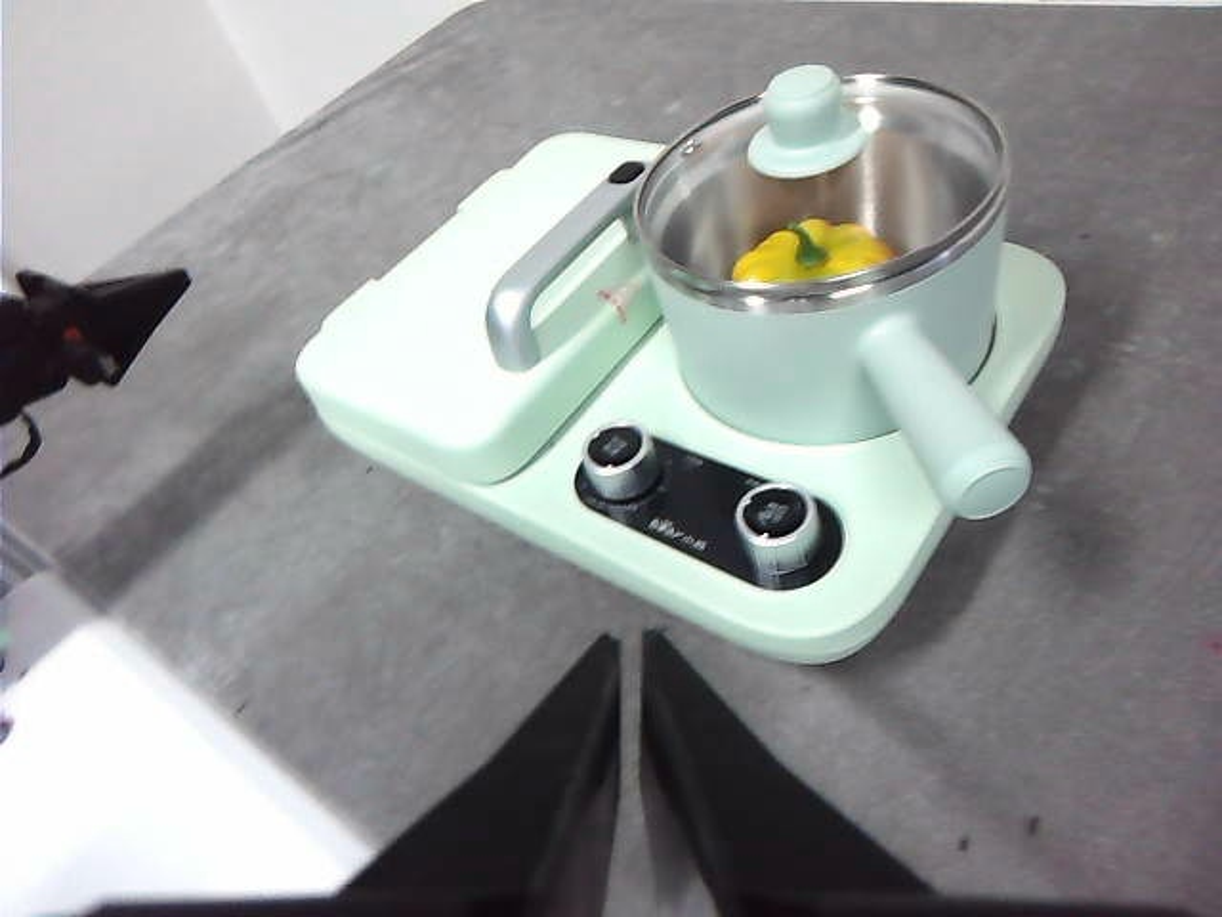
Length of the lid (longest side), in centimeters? Maybe 15.5 cm.
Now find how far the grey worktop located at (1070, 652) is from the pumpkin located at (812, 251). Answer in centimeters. 20.4 cm or so.
